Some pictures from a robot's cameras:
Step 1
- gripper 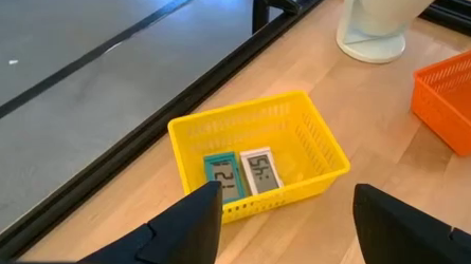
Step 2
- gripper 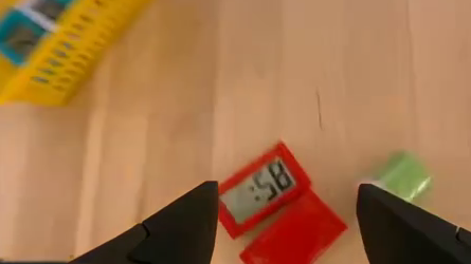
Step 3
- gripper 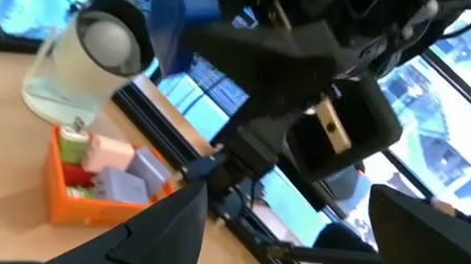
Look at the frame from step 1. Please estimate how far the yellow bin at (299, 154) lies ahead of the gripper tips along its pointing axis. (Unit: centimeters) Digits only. 26.7
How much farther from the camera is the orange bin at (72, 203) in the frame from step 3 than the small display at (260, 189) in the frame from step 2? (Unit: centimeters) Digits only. 12.5
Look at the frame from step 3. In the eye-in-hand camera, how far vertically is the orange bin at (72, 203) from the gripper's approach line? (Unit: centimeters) down: 12.4
